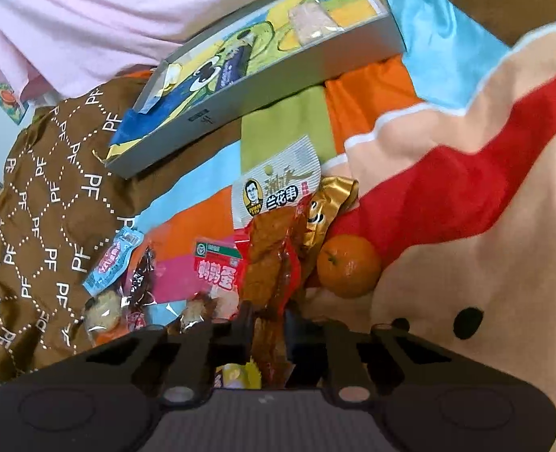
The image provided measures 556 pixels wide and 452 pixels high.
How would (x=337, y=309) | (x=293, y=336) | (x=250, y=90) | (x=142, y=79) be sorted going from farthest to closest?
(x=142, y=79) > (x=250, y=90) > (x=337, y=309) > (x=293, y=336)

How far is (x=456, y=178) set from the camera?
0.422 ft

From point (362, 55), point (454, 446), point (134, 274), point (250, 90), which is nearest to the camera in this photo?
point (454, 446)

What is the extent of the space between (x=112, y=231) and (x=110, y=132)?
0.141m

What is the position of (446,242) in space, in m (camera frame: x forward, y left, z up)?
(0.121, -0.078, -0.007)

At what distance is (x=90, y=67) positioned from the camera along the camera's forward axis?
43.8 centimetres

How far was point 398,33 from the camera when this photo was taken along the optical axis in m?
0.166

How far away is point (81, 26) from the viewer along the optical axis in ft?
1.157

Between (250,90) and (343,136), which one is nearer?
(343,136)

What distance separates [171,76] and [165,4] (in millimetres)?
130

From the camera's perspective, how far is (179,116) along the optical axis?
24.7 cm

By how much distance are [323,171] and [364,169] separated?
3.0cm

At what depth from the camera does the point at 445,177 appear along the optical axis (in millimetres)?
134

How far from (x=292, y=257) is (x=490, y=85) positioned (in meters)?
0.155

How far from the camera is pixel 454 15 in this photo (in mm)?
158

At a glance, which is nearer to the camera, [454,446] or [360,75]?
[454,446]

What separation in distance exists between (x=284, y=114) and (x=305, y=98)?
0.070 ft

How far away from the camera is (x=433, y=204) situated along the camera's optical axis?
135 millimetres

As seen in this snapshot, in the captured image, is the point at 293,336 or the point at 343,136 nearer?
the point at 293,336

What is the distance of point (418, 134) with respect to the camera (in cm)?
15.3

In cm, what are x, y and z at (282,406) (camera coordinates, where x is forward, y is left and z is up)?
(5.1, -0.1, -3.6)

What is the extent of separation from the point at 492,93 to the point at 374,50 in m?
0.093

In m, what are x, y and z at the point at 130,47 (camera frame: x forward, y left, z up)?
(0.400, 0.250, 0.312)
